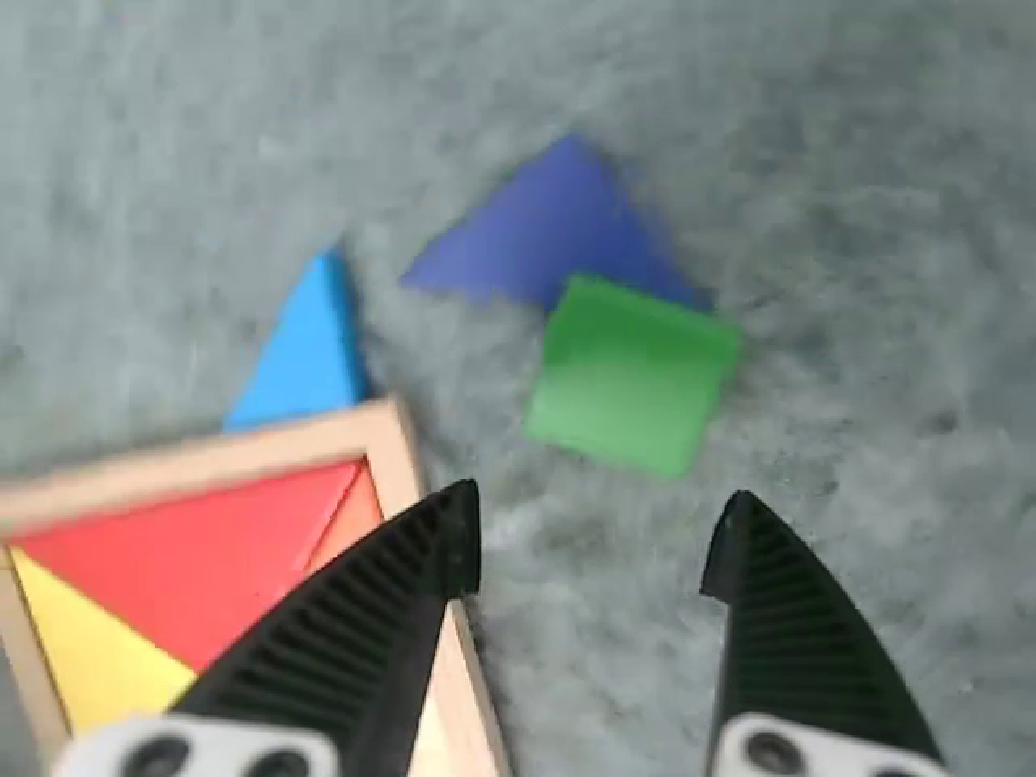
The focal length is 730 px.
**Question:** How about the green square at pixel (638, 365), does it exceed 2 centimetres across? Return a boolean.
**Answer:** true

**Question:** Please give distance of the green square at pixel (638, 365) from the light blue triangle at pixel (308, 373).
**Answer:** 7.5 centimetres

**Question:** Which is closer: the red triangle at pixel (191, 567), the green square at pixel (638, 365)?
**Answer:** the green square

